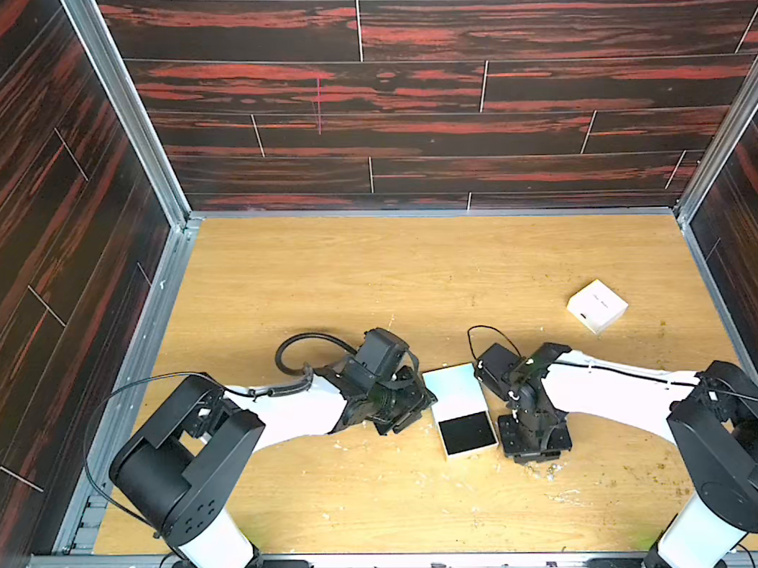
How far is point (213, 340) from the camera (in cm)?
102.0
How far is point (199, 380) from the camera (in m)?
0.505
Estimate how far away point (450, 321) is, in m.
1.052
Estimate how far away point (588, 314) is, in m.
1.022
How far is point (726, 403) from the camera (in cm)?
52.1
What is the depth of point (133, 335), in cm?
107.4
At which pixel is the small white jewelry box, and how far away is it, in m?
(599, 306), 1.026 m
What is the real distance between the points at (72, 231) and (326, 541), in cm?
65.0
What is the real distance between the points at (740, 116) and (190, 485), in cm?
112.3
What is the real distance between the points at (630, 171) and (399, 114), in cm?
53.7
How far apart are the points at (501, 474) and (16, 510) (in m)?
0.719
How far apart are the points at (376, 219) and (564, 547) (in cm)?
74.7
